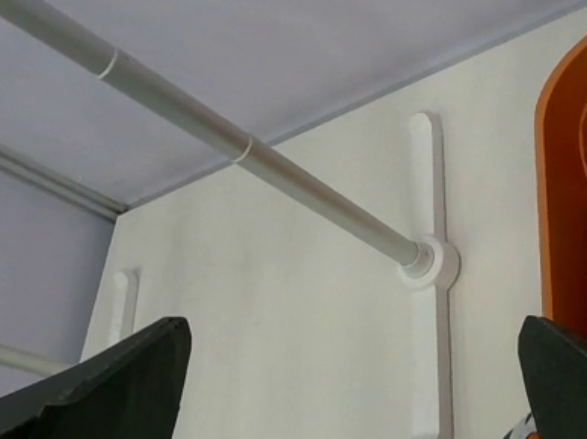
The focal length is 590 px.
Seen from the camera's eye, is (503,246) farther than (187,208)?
No

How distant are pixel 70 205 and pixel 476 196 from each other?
76.9 cm

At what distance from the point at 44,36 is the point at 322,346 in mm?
418

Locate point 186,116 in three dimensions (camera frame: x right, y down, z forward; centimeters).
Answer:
(-6.7, -6.5, 39.0)

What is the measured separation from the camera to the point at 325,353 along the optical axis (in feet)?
2.08

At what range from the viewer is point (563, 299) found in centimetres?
32.4

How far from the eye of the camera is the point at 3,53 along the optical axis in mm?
810

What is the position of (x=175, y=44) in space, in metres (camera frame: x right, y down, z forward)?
(-0.142, -0.215, 0.758)

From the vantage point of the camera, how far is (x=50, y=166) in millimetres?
1049

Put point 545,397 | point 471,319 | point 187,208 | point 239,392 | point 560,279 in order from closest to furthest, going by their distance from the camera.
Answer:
point 545,397, point 560,279, point 471,319, point 239,392, point 187,208

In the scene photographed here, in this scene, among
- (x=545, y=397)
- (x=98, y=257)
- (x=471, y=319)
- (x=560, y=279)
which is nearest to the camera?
(x=545, y=397)

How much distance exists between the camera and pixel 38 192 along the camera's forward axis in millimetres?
1057

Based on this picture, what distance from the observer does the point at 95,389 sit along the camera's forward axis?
99 millimetres

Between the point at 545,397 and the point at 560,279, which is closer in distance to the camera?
the point at 545,397

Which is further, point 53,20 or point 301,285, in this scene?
point 301,285

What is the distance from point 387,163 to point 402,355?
0.781 ft

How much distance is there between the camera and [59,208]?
1080 mm

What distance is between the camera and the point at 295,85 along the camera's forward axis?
0.80 m

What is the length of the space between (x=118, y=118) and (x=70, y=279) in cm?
31.9

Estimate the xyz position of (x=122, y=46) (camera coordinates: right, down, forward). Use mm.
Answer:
(-209, -214, 769)

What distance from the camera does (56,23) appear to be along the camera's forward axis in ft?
1.12

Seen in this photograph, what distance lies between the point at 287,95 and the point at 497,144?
321mm

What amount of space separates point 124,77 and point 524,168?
0.38 meters
